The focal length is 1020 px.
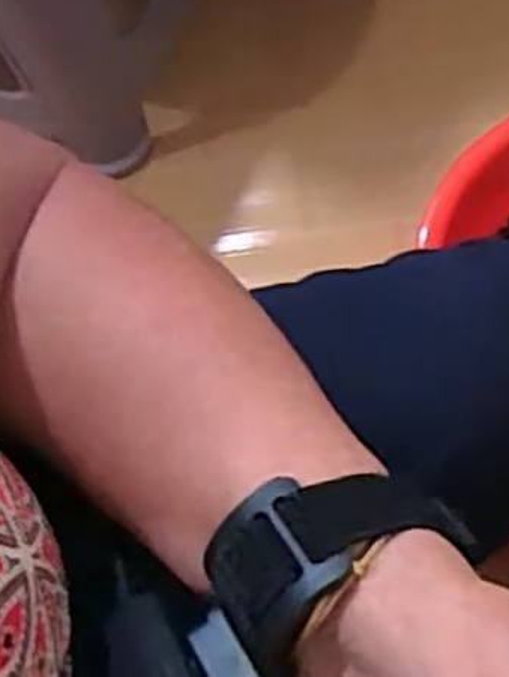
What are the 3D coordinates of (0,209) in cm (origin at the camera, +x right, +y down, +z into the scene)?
(-7.4, -3.9, 30.9)

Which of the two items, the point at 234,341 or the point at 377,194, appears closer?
the point at 234,341

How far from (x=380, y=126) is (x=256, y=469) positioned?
0.685 meters

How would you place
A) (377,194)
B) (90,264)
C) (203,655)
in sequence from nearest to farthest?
(203,655), (90,264), (377,194)

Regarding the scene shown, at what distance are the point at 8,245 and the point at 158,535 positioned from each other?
0.319ft

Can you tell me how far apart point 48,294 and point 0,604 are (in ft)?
0.281

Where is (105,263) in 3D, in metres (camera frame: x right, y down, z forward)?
(-0.041, -0.021, 0.290)

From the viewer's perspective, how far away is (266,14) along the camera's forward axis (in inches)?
37.66

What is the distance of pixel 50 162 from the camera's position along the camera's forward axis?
0.318m

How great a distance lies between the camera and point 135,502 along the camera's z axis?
0.943ft

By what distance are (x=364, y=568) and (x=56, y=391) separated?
104mm

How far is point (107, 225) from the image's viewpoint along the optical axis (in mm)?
301

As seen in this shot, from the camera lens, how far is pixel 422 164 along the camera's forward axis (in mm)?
890

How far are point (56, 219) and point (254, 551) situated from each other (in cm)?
11.8

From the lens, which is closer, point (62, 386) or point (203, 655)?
point (203, 655)

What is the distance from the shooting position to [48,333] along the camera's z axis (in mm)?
295

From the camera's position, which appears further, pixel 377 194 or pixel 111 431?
pixel 377 194

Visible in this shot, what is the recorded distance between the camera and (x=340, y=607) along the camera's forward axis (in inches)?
9.57

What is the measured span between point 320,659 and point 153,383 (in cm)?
8.3

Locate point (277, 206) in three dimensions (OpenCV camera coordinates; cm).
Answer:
(2.0, -11.7, 90.1)

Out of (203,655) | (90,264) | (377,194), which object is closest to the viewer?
(203,655)

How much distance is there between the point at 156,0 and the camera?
93.4 cm

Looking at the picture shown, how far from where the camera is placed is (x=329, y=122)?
0.903m
